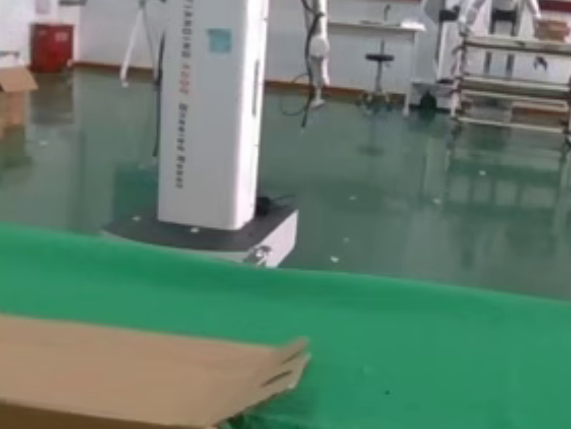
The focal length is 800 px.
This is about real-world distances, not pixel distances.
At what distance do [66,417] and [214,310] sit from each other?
0.960ft

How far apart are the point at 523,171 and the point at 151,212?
9.247 ft

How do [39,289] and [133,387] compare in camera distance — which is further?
[39,289]

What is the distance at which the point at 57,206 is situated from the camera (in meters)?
3.795

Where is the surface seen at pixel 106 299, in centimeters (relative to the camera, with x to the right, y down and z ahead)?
(-16.5, 7.9, 74.9)

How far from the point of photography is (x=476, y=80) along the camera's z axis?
6071mm

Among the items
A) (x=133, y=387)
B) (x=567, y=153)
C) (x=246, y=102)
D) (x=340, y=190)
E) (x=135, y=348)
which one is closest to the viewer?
(x=133, y=387)

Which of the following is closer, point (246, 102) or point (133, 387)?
point (133, 387)

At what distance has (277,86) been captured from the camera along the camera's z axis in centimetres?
655.5

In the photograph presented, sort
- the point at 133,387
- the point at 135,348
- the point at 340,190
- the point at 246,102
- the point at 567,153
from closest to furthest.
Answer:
1. the point at 133,387
2. the point at 135,348
3. the point at 246,102
4. the point at 340,190
5. the point at 567,153

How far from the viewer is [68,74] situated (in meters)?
7.252

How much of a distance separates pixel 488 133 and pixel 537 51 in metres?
0.709

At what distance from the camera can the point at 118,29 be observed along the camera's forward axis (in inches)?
281.88

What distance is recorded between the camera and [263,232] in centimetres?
271.6

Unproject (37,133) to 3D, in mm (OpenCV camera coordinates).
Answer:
(-1571, -516, 5179)

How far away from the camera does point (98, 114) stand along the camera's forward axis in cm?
583.3

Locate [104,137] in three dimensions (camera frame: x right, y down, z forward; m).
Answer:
(-1.144, -0.490, 5.162)

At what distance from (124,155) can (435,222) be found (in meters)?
1.932

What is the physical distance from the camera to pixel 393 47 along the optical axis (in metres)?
6.580

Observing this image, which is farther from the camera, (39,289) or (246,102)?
(246,102)

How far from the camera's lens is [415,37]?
6511mm

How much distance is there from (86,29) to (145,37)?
0.622 m

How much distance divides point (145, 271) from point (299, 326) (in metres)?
0.196
